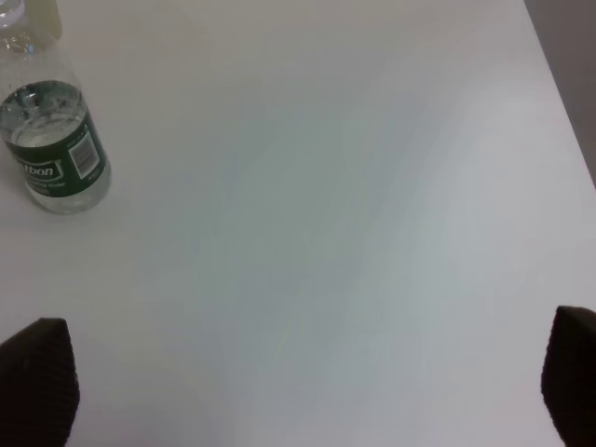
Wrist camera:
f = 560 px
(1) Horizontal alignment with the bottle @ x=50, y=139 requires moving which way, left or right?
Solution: Left!
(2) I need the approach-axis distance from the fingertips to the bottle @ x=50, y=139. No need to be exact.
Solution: 0.26 m.
